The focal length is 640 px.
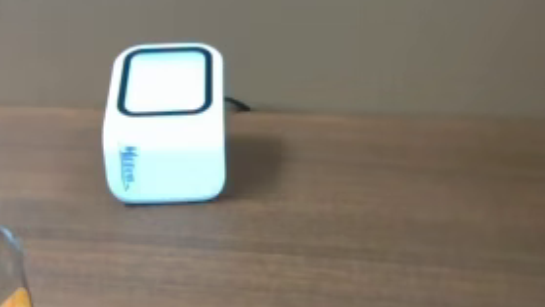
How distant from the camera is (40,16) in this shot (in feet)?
2.04

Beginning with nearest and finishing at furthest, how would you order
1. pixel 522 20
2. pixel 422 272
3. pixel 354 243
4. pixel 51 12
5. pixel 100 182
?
pixel 422 272 → pixel 354 243 → pixel 100 182 → pixel 522 20 → pixel 51 12

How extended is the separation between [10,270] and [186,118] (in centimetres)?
27.2

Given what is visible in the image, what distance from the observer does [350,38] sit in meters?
0.59

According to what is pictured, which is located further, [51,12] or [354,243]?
[51,12]

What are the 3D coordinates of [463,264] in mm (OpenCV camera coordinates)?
(124, 72, 407)

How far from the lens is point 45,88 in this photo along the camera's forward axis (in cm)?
65.8

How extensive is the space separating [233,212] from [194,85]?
0.11 metres

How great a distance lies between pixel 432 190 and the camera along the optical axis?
0.49 metres

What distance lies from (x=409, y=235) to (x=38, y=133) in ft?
1.20

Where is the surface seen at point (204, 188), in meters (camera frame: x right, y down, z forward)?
(-0.052, 0.027, 0.481)

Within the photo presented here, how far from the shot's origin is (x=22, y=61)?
64.6 centimetres

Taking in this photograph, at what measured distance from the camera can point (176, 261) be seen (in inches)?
16.47

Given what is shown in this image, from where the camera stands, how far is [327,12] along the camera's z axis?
0.59m

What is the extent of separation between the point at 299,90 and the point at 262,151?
9.8cm

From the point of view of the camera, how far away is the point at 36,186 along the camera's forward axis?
51.0 centimetres

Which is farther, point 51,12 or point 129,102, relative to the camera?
point 51,12

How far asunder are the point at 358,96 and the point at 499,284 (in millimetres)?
277

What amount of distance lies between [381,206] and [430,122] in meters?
0.17

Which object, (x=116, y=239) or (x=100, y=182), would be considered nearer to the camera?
(x=116, y=239)

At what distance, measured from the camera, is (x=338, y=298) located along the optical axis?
380 millimetres

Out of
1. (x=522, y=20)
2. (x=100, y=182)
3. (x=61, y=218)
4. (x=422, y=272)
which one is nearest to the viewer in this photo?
(x=422, y=272)

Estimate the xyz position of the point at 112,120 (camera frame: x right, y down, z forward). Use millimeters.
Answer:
(-120, -25, 475)
